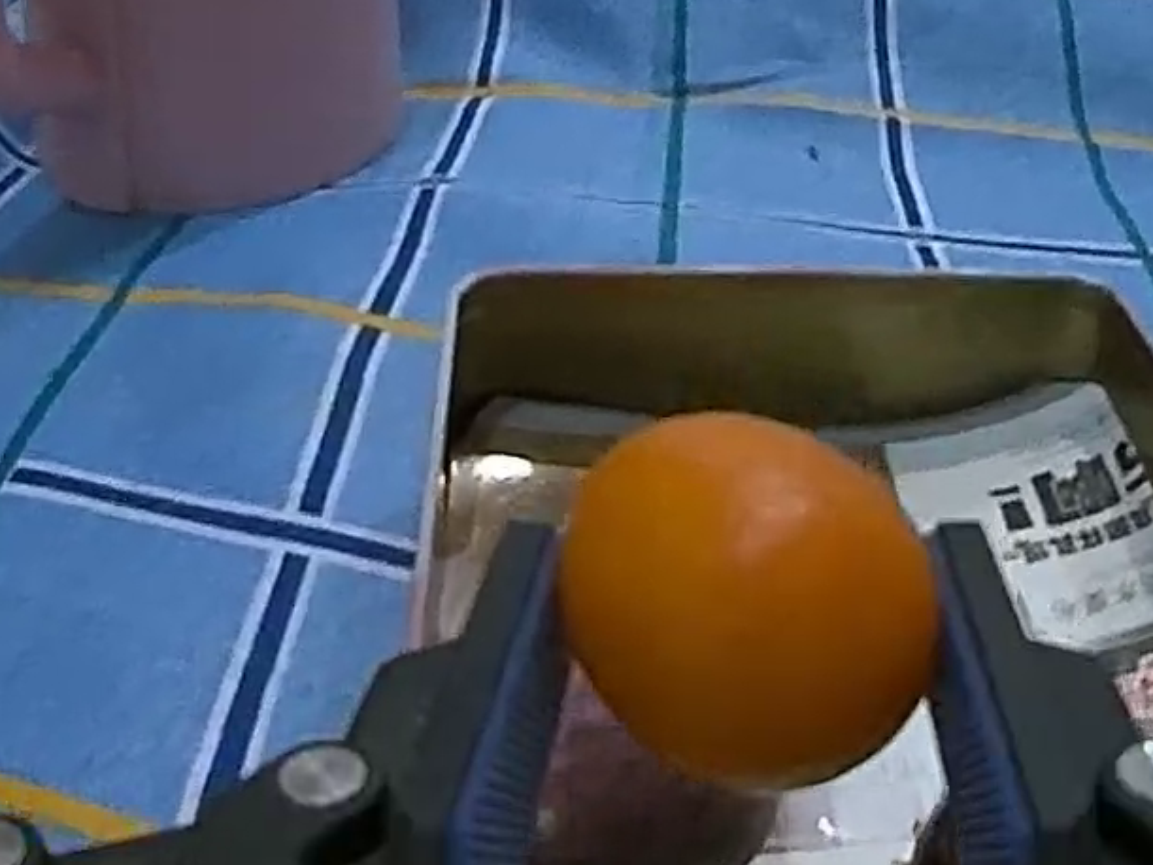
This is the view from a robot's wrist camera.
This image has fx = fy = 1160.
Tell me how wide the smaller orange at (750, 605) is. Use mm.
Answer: 33 mm
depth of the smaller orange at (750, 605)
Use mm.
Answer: 97 mm
